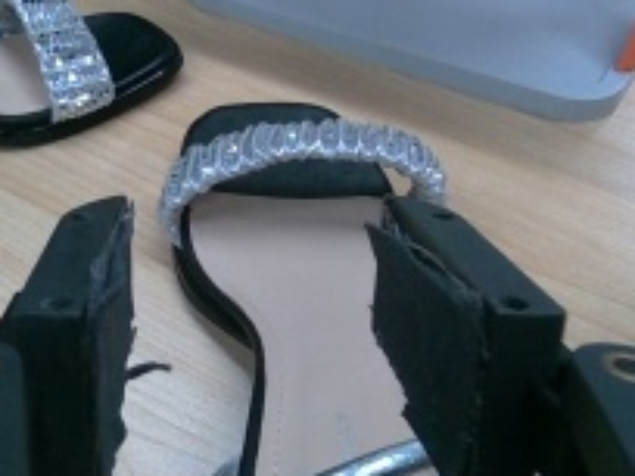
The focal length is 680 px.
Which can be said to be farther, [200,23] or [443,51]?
[200,23]

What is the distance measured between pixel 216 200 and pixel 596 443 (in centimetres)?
20.4

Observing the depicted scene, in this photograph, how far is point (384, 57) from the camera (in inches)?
13.42

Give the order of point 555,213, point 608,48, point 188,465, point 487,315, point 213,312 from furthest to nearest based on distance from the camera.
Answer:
point 608,48 > point 555,213 > point 213,312 > point 188,465 > point 487,315

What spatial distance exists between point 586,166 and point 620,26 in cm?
9.7

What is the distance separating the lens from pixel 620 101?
12.58 inches

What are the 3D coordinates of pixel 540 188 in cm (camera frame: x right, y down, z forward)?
(8.6, -2.0, 28.7)

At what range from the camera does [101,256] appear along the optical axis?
0.270 ft

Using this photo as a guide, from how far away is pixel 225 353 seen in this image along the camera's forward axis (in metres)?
0.230

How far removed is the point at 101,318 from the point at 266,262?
162 millimetres

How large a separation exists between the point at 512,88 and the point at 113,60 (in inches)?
7.30

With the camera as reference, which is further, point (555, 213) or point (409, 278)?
point (555, 213)

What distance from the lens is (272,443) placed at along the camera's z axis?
173mm

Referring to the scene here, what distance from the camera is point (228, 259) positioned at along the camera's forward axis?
9.38 inches

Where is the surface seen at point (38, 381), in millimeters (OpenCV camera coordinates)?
(-30, 16, 70)

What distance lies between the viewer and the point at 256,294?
22.5 centimetres

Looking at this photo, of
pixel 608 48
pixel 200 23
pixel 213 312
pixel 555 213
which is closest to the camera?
pixel 213 312

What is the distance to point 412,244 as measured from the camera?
0.097m

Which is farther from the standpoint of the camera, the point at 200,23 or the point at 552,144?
the point at 200,23

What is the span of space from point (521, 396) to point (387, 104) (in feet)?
0.841

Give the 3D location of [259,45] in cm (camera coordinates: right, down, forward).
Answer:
(-3.1, -10.3, 35.8)

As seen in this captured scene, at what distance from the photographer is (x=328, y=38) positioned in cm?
35.1

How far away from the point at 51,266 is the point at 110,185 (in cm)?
21.6
